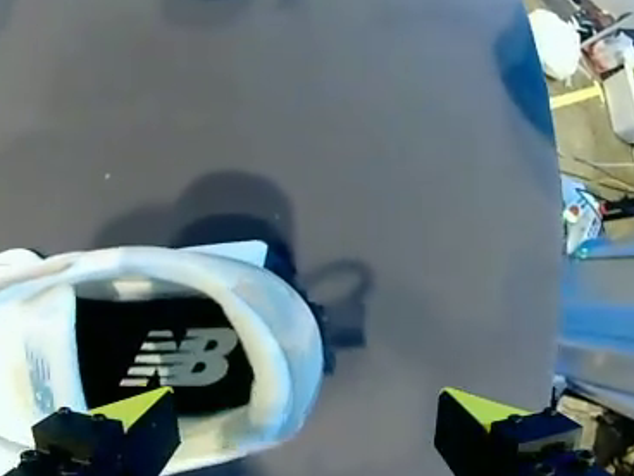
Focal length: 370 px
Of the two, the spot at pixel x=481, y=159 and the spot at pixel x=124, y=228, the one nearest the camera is the spot at pixel x=124, y=228.
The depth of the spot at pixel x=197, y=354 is 16 cm.
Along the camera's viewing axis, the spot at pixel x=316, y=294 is 22 cm out.
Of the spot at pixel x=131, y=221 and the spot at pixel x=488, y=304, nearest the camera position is the spot at pixel x=131, y=221.
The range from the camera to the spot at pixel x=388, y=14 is 25 cm.
